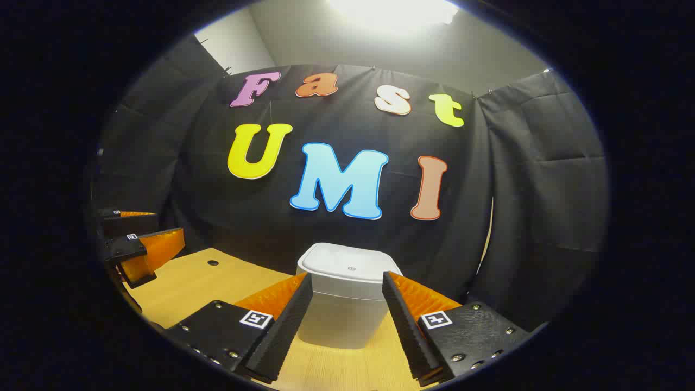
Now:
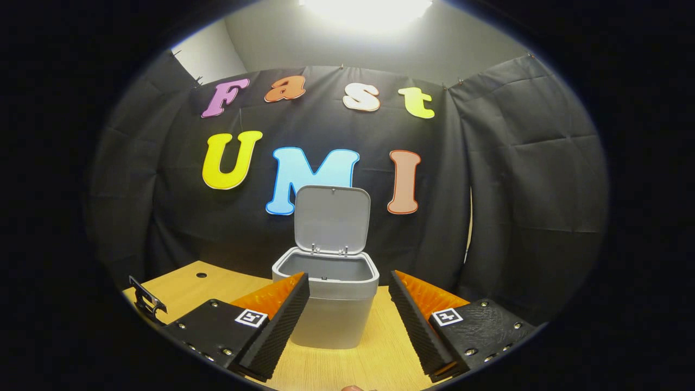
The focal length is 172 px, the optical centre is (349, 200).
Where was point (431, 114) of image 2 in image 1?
[460, 122]
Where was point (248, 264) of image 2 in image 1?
[266, 255]
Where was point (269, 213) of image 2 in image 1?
[292, 206]
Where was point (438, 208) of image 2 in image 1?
[459, 217]
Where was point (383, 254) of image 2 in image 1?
[400, 259]
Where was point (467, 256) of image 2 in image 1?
[481, 267]
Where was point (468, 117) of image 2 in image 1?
[496, 129]
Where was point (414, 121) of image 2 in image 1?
[443, 129]
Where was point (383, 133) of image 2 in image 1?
[412, 137]
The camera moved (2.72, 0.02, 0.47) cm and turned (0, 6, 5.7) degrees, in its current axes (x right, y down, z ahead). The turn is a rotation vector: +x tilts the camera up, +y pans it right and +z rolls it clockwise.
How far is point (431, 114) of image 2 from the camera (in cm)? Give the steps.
Same point in image 1: (460, 122)
Lens distortion: too large to triangulate
Depth ≈ 76.9 cm
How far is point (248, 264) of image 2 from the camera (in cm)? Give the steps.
Same point in image 1: (266, 255)
Lens distortion: too large to triangulate
Depth ≈ 65.8 cm
